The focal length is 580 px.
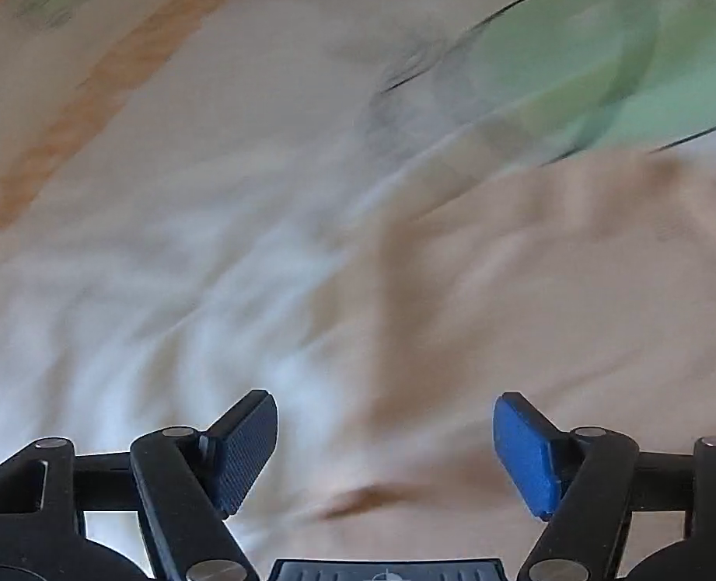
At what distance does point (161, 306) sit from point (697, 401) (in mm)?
252

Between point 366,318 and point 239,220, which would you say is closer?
point 366,318

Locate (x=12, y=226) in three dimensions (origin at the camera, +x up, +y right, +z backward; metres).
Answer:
(0.046, -0.264, -0.383)

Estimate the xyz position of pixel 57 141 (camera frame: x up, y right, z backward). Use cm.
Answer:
(13.0, -26.9, -45.5)

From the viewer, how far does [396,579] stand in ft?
0.203

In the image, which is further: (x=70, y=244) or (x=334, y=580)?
(x=70, y=244)

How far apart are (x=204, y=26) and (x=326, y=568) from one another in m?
0.571

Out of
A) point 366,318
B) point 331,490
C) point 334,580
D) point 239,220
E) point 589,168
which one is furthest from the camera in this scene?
point 239,220

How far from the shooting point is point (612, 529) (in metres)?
0.069

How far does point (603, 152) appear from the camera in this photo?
10.96 inches

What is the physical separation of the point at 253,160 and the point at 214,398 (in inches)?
6.67

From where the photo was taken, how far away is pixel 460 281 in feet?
0.821

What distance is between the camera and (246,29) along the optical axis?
19.61 inches

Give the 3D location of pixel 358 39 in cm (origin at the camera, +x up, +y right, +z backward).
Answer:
(20.4, -0.1, -44.1)

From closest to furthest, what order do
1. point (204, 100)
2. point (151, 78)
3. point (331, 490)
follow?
point (331, 490), point (204, 100), point (151, 78)

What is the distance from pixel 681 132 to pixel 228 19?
16.99 inches

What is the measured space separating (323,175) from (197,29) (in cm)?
30.9

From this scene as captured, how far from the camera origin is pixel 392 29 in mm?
441

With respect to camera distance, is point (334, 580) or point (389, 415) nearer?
point (334, 580)

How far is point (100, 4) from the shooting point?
1.937 feet

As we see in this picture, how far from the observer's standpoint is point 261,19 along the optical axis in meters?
0.504

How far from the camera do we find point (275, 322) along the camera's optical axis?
0.865 ft

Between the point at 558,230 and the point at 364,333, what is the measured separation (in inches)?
4.05
